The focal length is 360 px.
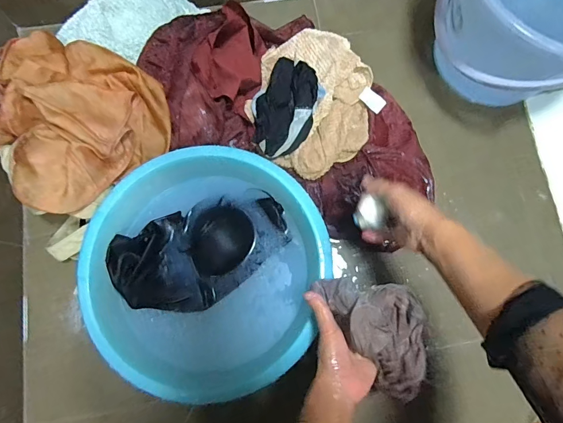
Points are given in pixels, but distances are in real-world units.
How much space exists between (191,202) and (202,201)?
0.056 ft

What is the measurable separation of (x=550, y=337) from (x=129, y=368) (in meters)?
0.464

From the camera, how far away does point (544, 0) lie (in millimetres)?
607

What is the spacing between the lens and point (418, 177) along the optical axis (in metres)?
0.649

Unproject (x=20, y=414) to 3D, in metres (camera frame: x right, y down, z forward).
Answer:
(-0.392, 0.305, 0.540)

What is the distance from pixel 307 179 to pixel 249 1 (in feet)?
1.196

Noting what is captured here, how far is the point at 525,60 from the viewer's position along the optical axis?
527 mm

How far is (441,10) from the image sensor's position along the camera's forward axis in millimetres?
627

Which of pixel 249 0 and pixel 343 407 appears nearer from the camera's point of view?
pixel 343 407

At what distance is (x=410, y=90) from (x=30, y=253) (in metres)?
0.745

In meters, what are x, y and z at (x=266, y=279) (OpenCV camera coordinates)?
(-0.023, 0.103, 0.548)

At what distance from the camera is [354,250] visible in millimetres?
625

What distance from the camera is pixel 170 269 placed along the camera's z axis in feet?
1.775

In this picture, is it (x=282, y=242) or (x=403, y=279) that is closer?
(x=282, y=242)

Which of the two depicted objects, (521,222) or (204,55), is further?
(521,222)

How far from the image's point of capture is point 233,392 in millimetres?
465

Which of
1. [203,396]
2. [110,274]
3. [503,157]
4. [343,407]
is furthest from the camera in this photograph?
[503,157]

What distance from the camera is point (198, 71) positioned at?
564 millimetres

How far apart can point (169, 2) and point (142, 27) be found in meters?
0.085

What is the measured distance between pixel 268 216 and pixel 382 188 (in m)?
0.185

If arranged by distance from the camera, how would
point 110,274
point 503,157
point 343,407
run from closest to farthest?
point 343,407 → point 110,274 → point 503,157

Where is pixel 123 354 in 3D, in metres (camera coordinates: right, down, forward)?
(-0.210, 0.190, 0.480)

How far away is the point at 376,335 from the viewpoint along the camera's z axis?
0.417m
